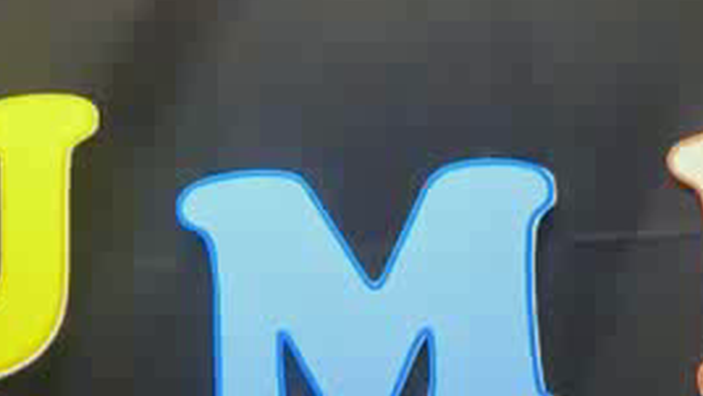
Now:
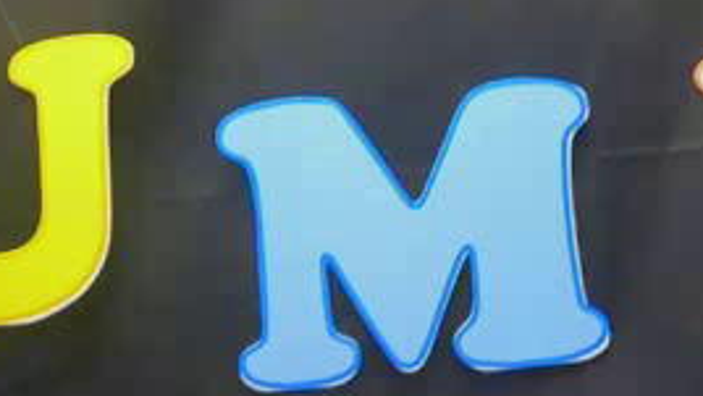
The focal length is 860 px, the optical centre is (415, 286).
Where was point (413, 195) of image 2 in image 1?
[373, 275]
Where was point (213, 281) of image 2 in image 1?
[169, 352]
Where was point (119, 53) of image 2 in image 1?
[83, 116]
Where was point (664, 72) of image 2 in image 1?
[637, 155]
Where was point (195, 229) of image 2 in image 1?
[153, 298]
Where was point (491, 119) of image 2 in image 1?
[457, 200]
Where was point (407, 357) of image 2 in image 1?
out of view
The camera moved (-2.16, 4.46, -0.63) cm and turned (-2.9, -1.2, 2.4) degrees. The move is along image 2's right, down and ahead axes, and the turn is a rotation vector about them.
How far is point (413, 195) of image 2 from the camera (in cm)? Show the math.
In image 1: (373, 275)
Lens distortion: too large to triangulate
Depth by eye ≈ 80.0 cm
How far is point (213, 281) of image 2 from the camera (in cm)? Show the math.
In image 1: (169, 352)
Lens distortion: too large to triangulate
Depth by eye ≈ 79.6 cm
